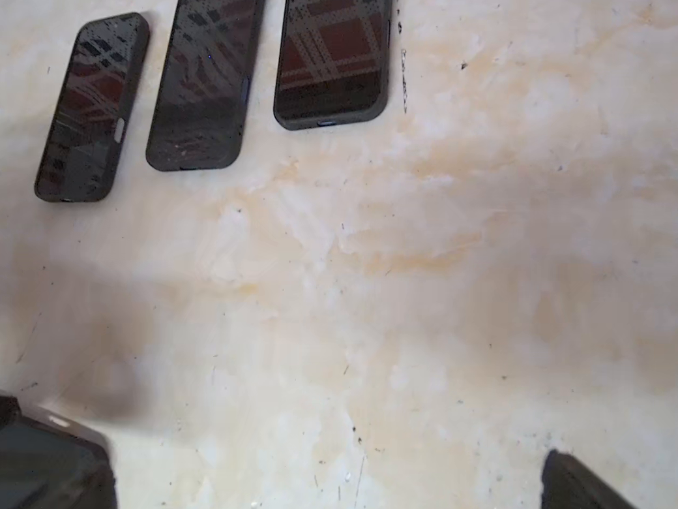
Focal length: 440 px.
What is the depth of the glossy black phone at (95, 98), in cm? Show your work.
Real size ≈ 15.2 cm
Edge pixels: (69, 201), (117, 15)
Size in the image = √((117 - 69)² + (201 - 15)²) = 192 px
Distance = focal length · real size / size in the image = 440 · 15.2 / 192 = 34.8 cm
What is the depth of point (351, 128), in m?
0.267
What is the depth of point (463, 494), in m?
0.195
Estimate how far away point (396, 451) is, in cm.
21.0
